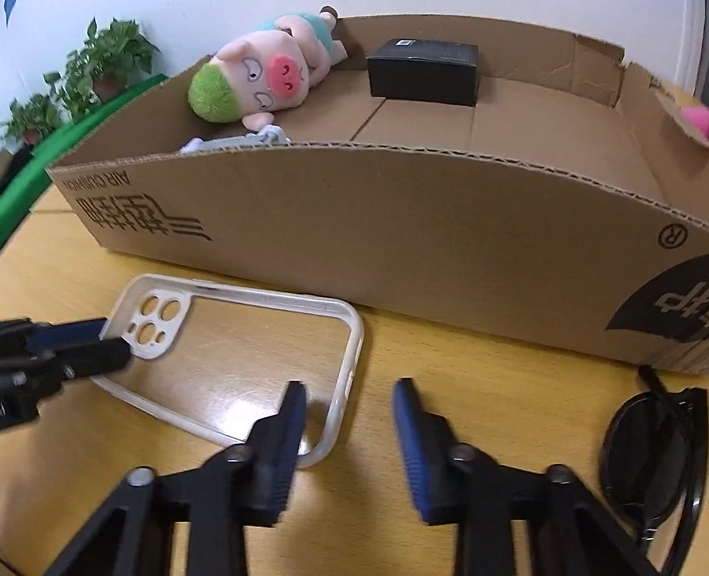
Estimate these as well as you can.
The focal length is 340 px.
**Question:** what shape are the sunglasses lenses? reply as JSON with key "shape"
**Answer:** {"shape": "round"}

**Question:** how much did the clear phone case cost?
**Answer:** can't tell from the photo

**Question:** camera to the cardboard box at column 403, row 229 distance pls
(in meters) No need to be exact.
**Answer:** 0.10 m

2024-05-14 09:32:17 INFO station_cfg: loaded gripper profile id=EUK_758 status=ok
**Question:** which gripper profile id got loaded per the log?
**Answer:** EUK_758

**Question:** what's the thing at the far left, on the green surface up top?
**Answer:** potted leafy plants

